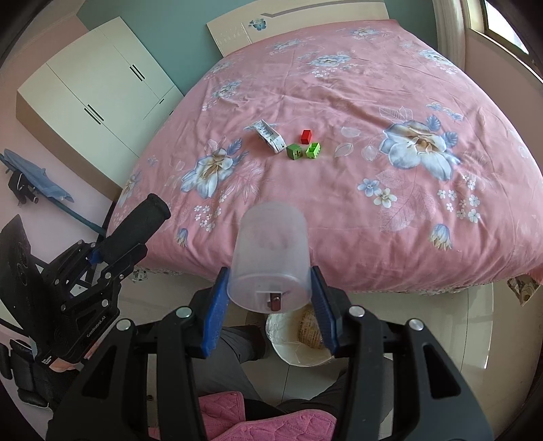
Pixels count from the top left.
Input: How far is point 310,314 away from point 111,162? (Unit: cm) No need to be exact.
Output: 213 cm.
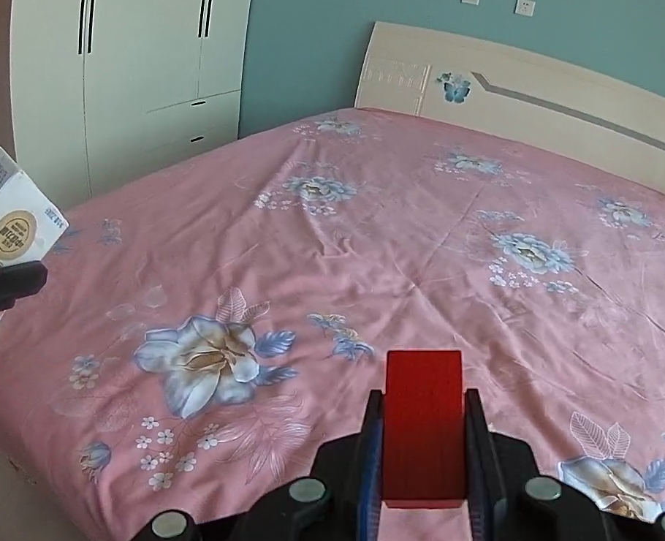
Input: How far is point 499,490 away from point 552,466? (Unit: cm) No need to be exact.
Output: 55 cm.
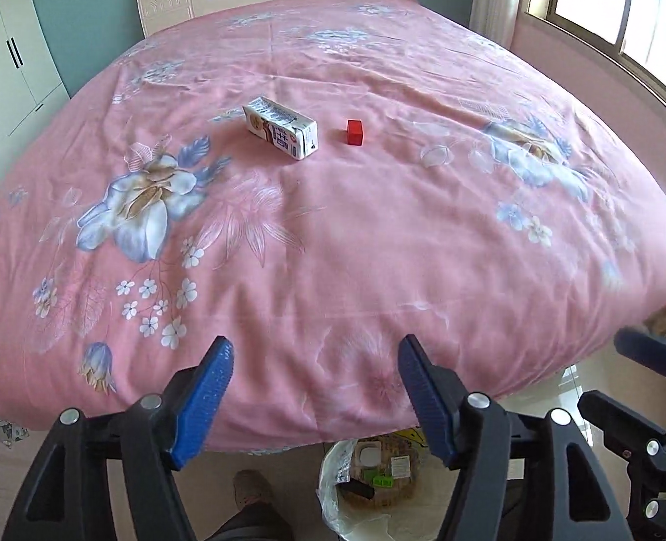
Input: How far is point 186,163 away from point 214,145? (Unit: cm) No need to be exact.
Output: 5 cm.
